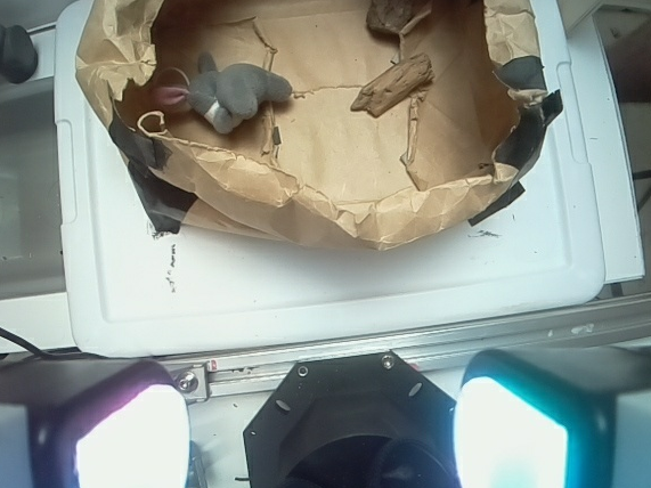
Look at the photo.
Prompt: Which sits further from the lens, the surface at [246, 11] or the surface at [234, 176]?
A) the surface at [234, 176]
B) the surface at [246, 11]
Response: B)

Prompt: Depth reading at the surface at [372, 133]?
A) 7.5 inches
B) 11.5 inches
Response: B)

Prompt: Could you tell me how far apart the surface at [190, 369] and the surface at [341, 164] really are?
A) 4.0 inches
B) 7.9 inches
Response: B)

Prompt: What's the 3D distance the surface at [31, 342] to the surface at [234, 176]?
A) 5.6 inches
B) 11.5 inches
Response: B)

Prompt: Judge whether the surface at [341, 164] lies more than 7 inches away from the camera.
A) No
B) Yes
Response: B)

